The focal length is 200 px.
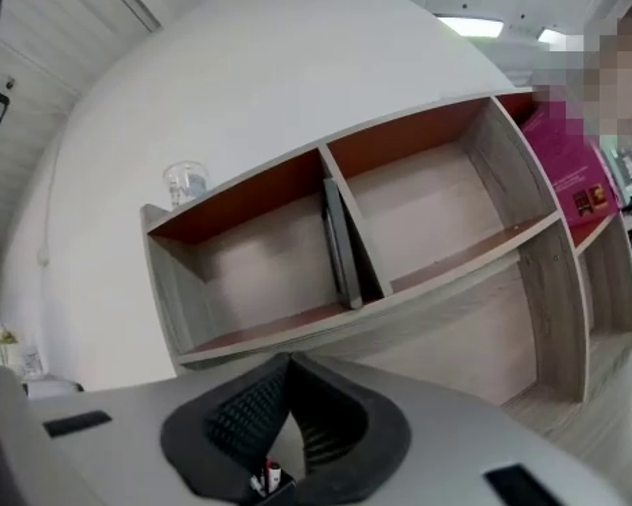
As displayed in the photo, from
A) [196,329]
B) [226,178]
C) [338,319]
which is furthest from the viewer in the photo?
[226,178]

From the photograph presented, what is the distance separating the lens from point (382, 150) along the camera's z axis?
0.31 metres

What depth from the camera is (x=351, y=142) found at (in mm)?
266

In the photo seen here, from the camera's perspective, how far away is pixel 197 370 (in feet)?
0.83

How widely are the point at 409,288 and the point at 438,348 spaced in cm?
20.2

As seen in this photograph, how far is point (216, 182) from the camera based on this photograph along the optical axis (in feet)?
1.34

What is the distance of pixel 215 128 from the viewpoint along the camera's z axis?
16.96 inches

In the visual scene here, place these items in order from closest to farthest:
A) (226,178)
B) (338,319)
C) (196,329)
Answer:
1. (338,319)
2. (196,329)
3. (226,178)

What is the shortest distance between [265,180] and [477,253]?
311 mm

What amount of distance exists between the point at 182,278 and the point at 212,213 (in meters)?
0.13

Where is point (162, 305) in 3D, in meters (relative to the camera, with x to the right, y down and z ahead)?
(-0.231, 0.081, 0.255)

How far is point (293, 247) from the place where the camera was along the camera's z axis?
1.215 ft

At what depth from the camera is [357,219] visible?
23.1 cm

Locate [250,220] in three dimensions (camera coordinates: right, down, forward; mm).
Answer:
(-128, -64, 386)

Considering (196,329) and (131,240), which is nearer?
(196,329)

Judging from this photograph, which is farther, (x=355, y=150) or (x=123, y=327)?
(x=123, y=327)

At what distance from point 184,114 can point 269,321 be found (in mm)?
621

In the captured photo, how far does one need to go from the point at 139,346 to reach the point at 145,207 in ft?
1.23

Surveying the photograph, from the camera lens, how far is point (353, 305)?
21.4 centimetres

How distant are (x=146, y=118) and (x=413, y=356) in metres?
1.00

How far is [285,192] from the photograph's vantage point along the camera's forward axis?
335 millimetres

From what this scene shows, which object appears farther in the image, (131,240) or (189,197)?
(131,240)

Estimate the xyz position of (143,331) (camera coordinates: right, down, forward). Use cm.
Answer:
(-42.7, 20.0, 38.9)
